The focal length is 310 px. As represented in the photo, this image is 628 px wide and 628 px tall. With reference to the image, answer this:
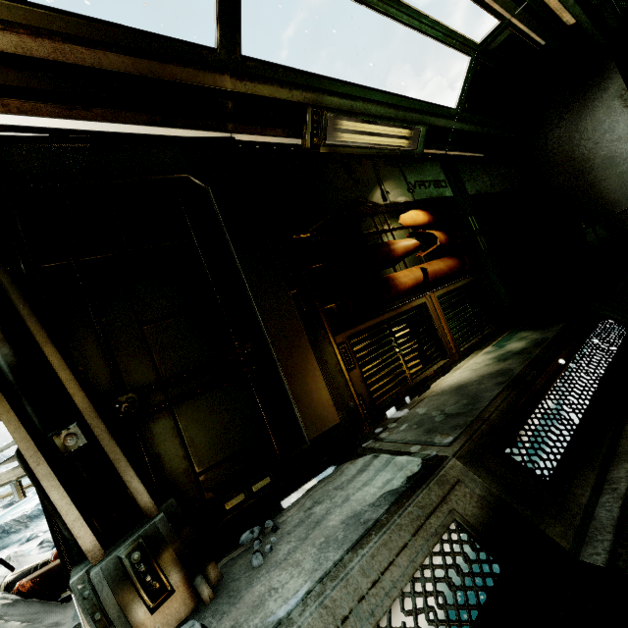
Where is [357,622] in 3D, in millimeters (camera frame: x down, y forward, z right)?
(1139, 1159, 161)

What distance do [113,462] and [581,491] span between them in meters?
2.46

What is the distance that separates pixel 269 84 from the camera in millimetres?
2656

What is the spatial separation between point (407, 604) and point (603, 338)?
3.14m

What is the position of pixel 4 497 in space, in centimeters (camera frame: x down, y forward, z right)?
(108, 184, -181)

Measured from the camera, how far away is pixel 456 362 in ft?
11.8

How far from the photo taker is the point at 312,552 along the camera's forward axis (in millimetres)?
1479

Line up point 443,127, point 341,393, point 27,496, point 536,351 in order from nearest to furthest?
1. point 341,393
2. point 536,351
3. point 443,127
4. point 27,496

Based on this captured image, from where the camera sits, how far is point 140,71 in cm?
208

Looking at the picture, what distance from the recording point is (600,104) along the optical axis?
19.2 ft

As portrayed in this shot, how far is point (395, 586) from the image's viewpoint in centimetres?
126

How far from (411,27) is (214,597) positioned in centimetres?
493

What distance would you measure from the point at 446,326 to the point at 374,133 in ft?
7.91

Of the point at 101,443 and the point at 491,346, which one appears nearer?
the point at 101,443

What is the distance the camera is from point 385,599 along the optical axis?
123 centimetres

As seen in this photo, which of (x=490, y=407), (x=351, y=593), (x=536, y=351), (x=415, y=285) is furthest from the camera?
(x=415, y=285)

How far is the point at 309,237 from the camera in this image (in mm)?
2904

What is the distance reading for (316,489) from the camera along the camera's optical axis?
2.06m

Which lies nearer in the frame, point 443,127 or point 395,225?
point 395,225

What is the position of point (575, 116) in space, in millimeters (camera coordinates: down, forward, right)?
(-3864, 6137, 5111)

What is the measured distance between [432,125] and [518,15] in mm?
1454

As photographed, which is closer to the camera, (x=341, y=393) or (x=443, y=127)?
(x=341, y=393)

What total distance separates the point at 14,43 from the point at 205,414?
2.32 meters
